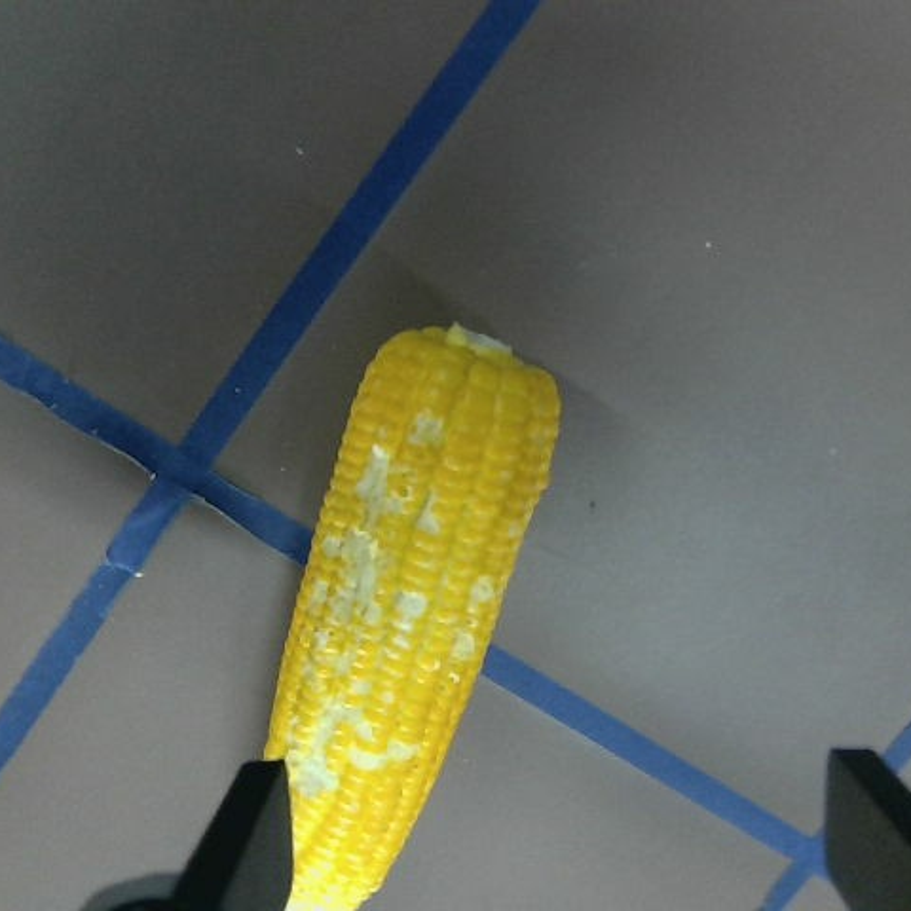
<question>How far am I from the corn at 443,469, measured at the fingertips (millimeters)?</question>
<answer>69 mm</answer>
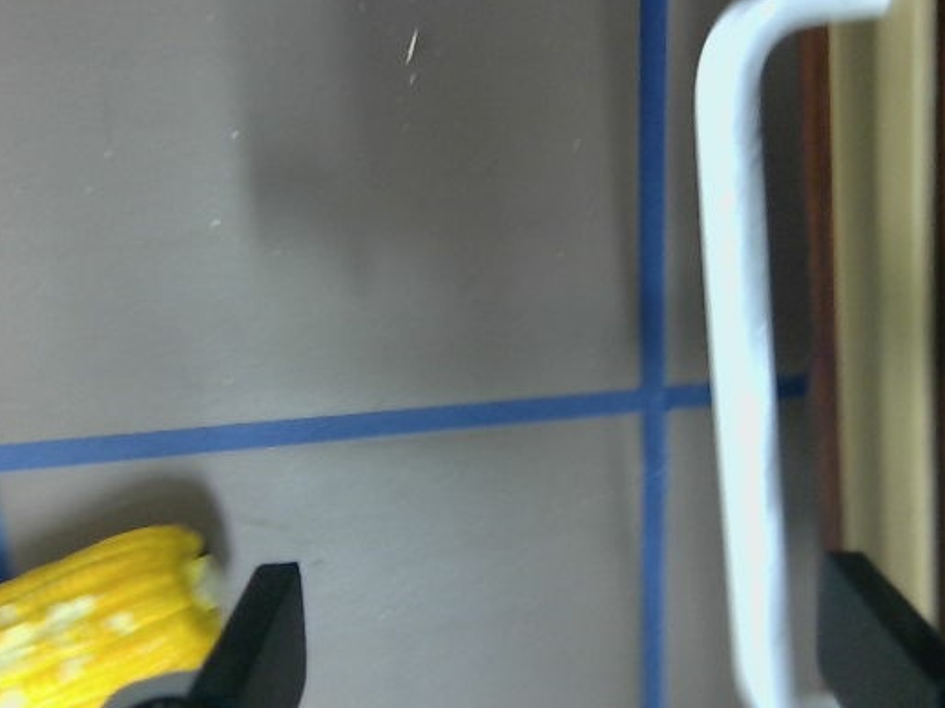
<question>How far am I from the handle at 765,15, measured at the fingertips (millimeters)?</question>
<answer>112 mm</answer>
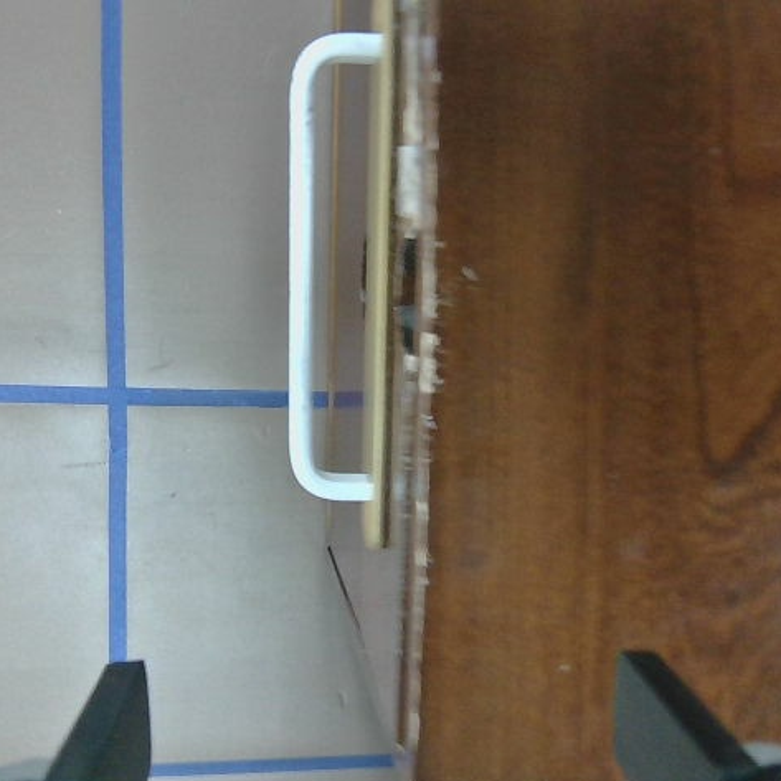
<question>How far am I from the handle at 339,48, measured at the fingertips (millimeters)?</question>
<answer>201 mm</answer>
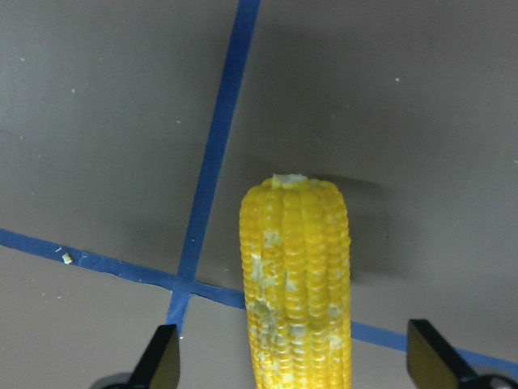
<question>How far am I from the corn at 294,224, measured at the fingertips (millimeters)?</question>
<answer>47 mm</answer>
